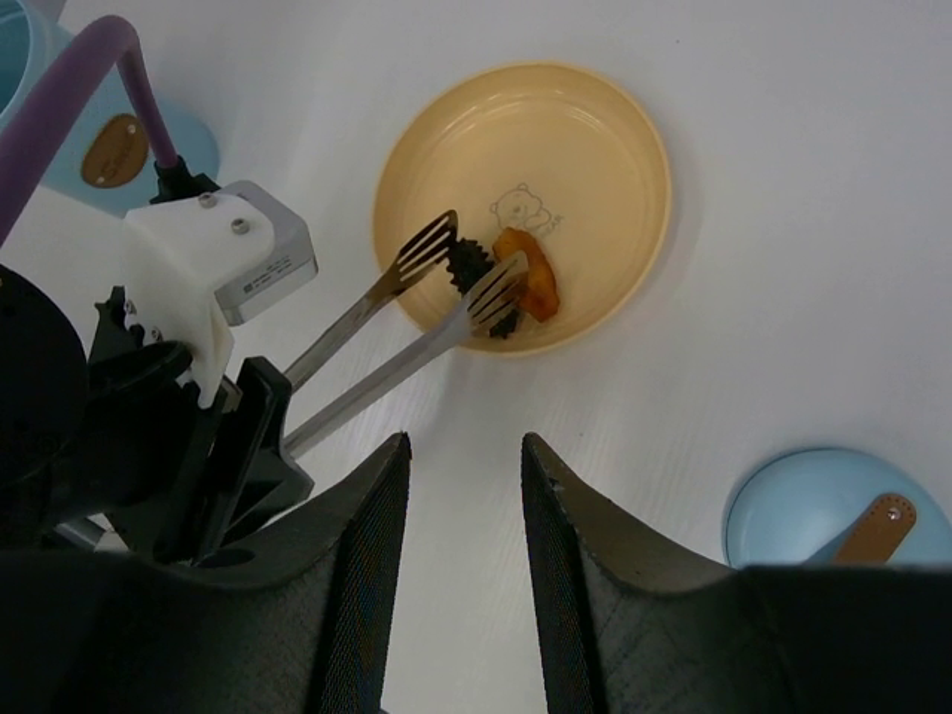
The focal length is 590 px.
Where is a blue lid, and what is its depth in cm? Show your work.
Pixel: (798, 506)
Edges: (836, 449), (838, 547)
Apparent size = sqrt((838 - 836)**2 + (547 - 449)**2) = 98 px
Actual size ~ 5.1 cm
Depth = focal length * actual size / apparent size = 590 * 5.1 / 98 = 30.7 cm
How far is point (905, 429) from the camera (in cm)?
31.3
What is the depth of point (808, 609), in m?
0.033
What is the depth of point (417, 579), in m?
0.385
